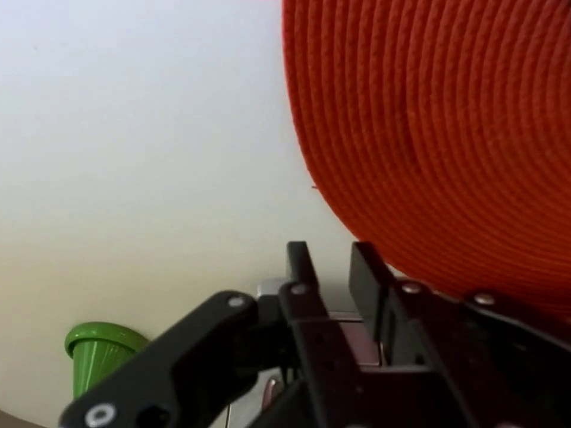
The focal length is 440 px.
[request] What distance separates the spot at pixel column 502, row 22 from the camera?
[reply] approx. 16.1 cm
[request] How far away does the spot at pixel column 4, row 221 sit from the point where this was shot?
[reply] approx. 25.1 cm
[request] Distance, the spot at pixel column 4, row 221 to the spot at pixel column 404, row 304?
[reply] approx. 24.0 cm
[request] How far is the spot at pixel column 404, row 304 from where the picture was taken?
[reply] approx. 12.2 cm
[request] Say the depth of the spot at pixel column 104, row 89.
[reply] approx. 18.6 cm
